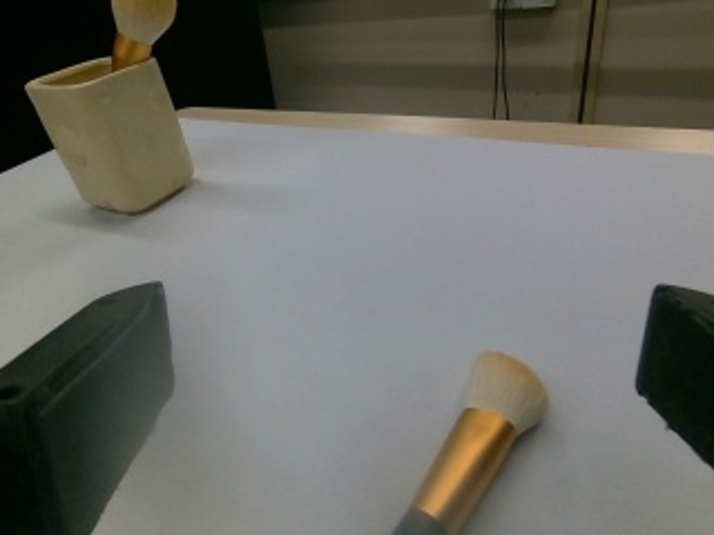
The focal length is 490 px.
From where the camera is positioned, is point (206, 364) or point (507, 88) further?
point (507, 88)

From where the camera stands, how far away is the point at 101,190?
38.8 centimetres

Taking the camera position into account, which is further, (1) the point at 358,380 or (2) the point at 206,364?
(2) the point at 206,364

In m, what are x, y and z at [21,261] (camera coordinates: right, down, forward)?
(-0.255, -0.004, 0.367)

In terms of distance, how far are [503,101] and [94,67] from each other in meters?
1.28

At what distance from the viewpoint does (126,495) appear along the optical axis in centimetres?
19.4

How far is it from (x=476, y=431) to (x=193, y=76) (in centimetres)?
119.0

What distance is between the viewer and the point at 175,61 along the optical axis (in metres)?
1.10

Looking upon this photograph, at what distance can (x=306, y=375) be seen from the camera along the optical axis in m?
0.23

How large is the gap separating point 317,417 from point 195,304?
121mm

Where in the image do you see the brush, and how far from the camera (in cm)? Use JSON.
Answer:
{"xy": [478, 453], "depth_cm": 17.0}

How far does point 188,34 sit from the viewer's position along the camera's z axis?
3.667ft

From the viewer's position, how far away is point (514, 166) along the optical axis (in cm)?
37.6

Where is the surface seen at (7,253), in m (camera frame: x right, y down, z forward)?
(-0.278, -0.011, 0.384)

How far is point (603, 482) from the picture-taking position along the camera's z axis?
0.17 metres

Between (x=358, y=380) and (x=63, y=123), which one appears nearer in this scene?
(x=358, y=380)

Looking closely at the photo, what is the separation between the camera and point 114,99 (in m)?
0.36

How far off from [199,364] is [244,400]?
39 millimetres
